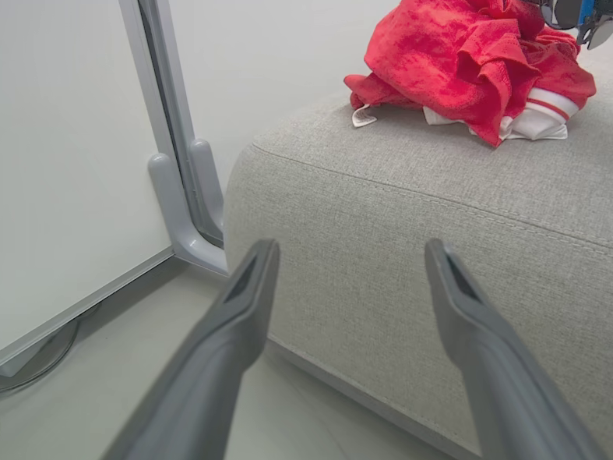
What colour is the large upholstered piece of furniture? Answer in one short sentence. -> The upholstered furniture is grey.
Find the distance between the seat at (567, 211) and the spot at (473, 47). [cm] -> The spot at (473, 47) lies at a distance from the seat at (567, 211) of about 14.5 centimeters.
What's nearer the camera in this picture, the point at (517, 301) or the spot at (473, 47)? -> In this photo, of the point at (517, 301) and the spot at (473, 47), the one closer to the camera is the point at (517, 301).
Looking at this photo, what's the depth of the seat at (567, 211), in cm? -> From the lens, the seat at (567, 211) is about 22.8 centimeters away.
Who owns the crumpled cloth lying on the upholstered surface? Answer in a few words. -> Can't tell from the photo.
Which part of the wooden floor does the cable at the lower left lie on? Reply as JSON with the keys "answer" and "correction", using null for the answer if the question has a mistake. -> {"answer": null, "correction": "The floor does not look wooden; it is a smooth, plain, pale grey surface."}
Where along the depth axis is the spot at (177, 148), counting from the camera, in cm? -> The distance between the lens and the spot at (177, 148) is 67.8 centimeters.
